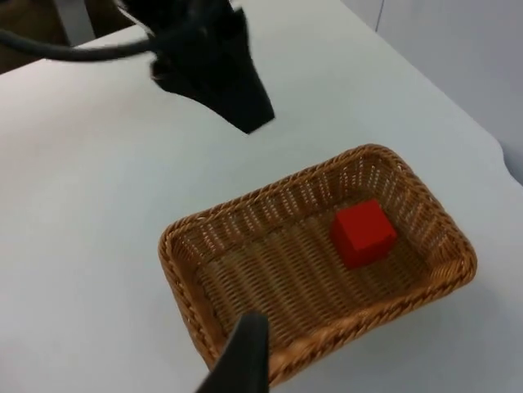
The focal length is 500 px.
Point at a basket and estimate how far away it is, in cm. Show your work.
Position in the image: (257, 253)
Endpoints: (185, 323), (434, 198)
Apparent span = √((434 - 185)² + (323 - 198)²) = 279 px
Real span ≈ 29.7 cm
Depth = focal length × real span / apparent span = 500 × 29.7 / 279 = 53.2 cm
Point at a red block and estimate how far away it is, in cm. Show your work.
Position in the image: (364, 235)
Endpoints: (350, 207), (375, 261)
Apparent span = √((375 - 350)² + (261 - 207)²) = 60 px
Real span ≈ 6.8 cm
Depth = focal length × real span / apparent span = 500 × 6.8 / 60 = 56.7 cm
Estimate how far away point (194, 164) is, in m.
0.649
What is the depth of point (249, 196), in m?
0.544
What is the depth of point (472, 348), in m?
0.530
